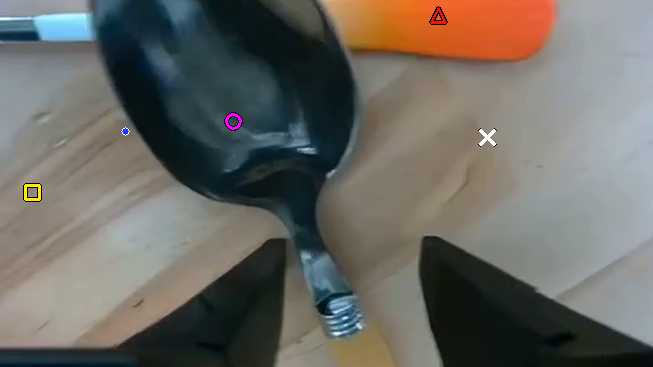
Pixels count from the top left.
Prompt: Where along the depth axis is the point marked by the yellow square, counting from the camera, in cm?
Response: 9.0

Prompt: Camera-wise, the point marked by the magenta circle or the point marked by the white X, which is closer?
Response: point marked by the magenta circle

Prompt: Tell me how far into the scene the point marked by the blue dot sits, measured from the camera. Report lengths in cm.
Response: 8.6

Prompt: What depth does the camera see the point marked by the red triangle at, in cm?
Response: 8.1

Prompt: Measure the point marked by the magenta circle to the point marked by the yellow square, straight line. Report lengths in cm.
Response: 4.9

